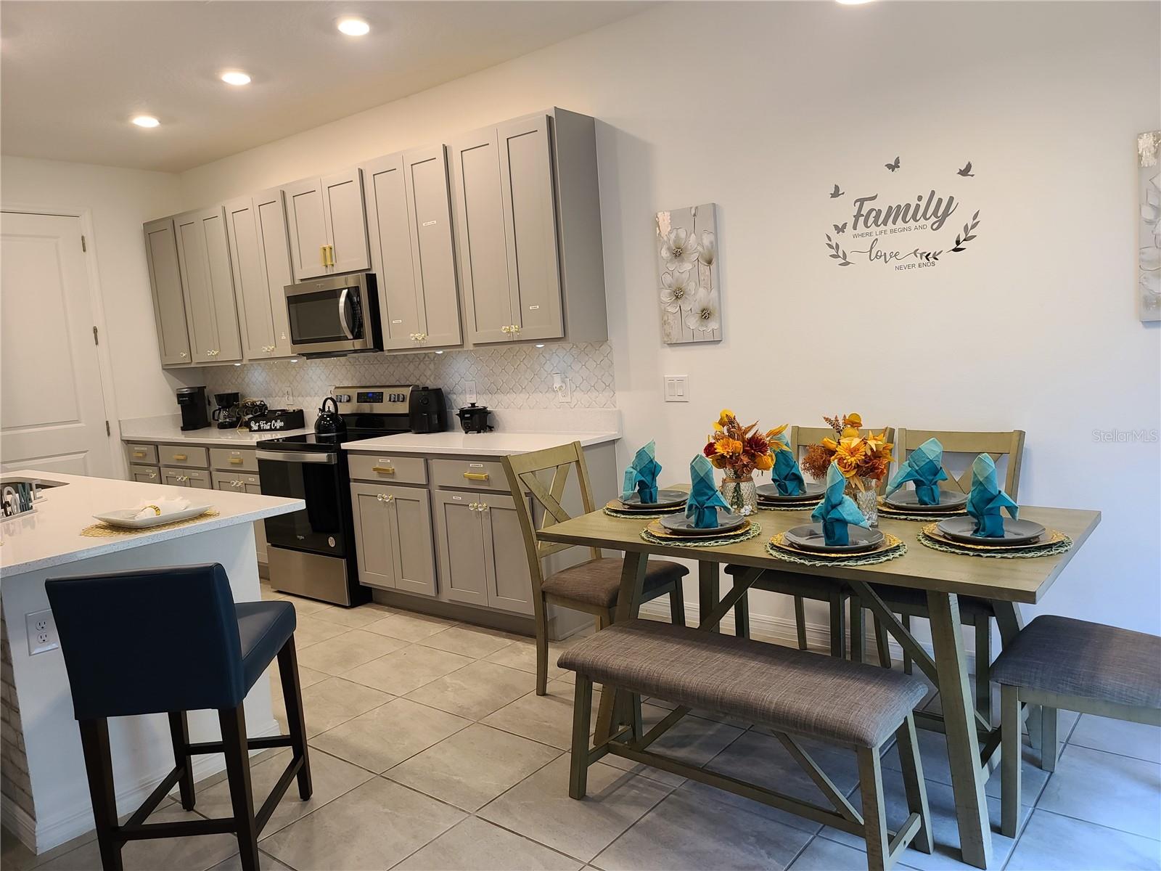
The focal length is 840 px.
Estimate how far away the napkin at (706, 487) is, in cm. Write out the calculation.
Edge pixels: (691, 461), (718, 526)
True span ≈ 22.4 cm
Apparent span = sqrt((718 - 691)^2 + (526 - 461)^2) = 70 px
Distance = focal length * true span / apparent span = 840 * 22.4 / 70 = 268.8 cm
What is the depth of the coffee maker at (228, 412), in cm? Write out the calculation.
Edge pixels: (226, 392), (226, 429)
True span ≈ 27.3 cm
Apparent span = 429 - 392 = 37 px
Distance = focal length * true span / apparent span = 840 * 27.3 / 37 = 619.8 cm
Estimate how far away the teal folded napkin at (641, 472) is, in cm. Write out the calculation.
Edge pixels: (650, 440), (641, 504)
True span ≈ 23.3 cm
Apparent span = sqrt((650 - 641)^2 + (504 - 440)^2) = 65 px
Distance = focal length * true span / apparent span = 840 * 23.3 / 65 = 301.1 cm
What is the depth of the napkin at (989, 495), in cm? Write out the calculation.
Edge pixels: (977, 456), (1003, 536)
True span ≈ 23.1 cm
Apparent span = sqrt((1003 - 977)^2 + (536 - 456)^2) = 84 px
Distance = focal length * true span / apparent span = 840 * 23.1 / 84 = 231.0 cm
